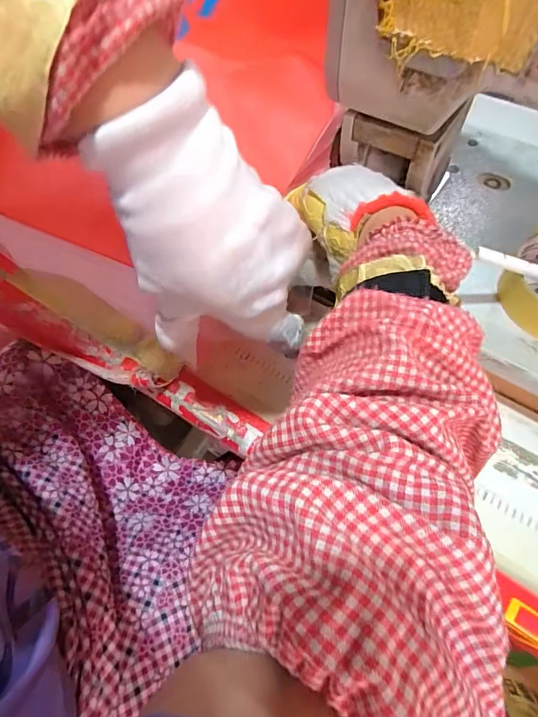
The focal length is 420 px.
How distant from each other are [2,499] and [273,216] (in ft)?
1.077

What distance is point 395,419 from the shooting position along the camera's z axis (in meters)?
0.145

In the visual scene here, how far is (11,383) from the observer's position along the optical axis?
1.376ft

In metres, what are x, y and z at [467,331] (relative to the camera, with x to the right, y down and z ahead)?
(0.084, -0.012, 0.176)

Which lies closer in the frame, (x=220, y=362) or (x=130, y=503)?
(x=220, y=362)

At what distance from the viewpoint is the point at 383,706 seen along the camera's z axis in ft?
0.319

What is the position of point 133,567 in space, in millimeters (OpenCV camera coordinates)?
(-122, 188, 380)

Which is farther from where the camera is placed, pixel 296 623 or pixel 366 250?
pixel 366 250

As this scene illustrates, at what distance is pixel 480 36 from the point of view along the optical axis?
7.72 inches

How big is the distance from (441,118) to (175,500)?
0.422 metres

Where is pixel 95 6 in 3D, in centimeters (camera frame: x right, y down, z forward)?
(-4.9, -9.9, 11.4)

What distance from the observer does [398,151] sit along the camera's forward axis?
0.961 ft

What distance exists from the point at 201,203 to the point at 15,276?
11.19 inches

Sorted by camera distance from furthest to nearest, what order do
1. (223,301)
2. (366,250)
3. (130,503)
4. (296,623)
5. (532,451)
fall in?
(130,503), (532,451), (366,250), (223,301), (296,623)

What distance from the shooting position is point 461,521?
12.3 centimetres

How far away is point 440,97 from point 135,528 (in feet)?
1.432

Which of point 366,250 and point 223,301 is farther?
point 366,250

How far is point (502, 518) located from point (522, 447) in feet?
0.187

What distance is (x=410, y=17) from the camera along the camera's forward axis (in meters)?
0.206

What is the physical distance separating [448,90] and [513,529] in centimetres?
27.5

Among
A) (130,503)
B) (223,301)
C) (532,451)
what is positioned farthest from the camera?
(130,503)

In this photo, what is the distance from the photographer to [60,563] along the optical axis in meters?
0.320

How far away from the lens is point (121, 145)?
13.6 centimetres
